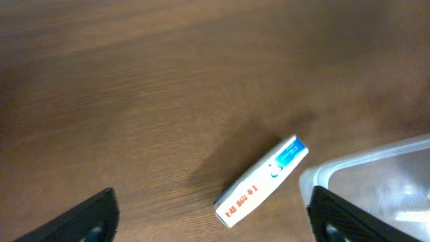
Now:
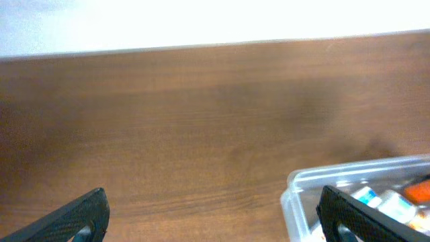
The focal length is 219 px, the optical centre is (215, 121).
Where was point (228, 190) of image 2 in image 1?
[227, 177]
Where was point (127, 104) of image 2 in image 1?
[75, 72]
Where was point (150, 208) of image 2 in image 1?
[129, 213]
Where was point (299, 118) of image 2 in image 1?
[319, 59]
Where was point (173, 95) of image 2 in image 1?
[135, 50]
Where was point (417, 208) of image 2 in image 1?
out of view
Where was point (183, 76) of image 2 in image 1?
[145, 18]
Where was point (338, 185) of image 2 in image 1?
[378, 153]
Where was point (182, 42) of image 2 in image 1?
out of view
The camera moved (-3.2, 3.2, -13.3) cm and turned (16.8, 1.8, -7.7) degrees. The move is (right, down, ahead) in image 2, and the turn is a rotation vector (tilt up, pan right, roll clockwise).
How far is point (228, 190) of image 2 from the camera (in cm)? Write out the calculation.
Match in image 1: (227, 177)
Lens distortion: small
Without the rotation = (227, 177) rotated by (-16.8, -1.8, 7.7) degrees = (208, 254)
Parallax in y = 254 - 190 = 64 px
Pixels from centre = 254 - 121 = 133 px
Depth = (focal length * move down - pixels from centre * move ahead) / parallax = (219 * 3.2 - 133 * (-13.3)) / 64 = (700.8 - (-1768.9)) / 64 = 2469.7 / 64 = 38.6 cm
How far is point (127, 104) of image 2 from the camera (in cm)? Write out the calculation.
Match in image 1: (75, 72)
Lens distortion: small
Without the rotation = (75, 72) rotated by (-16.8, -1.8, 7.7) degrees = (74, 118)
Parallax in x = 74 - 127 = -53 px
Pixels from centre = 74 - 215 = -141 px
Depth = (focal length * move right - pixels from centre * move ahead) / parallax = (219 * (-3.2) - (-141) * (-13.3)) / (-53) = (-700.8 - 1875.3) / (-53) = -2576.1 / (-53) = 48.6 cm
